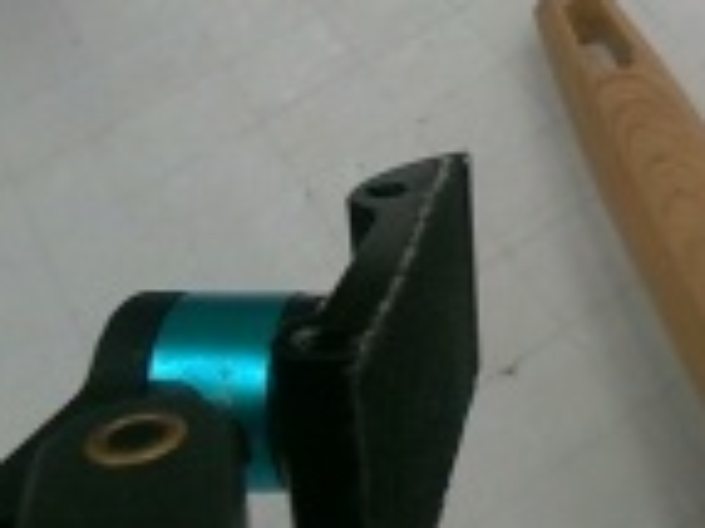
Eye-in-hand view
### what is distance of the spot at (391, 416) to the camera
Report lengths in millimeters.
Around 79 mm.

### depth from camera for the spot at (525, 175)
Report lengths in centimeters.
Around 20.1 cm.

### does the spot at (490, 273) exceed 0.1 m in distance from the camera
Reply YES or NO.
YES.

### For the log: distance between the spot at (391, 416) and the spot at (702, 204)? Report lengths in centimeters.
Around 9.9 cm.

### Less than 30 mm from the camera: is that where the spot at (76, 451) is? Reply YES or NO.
NO.

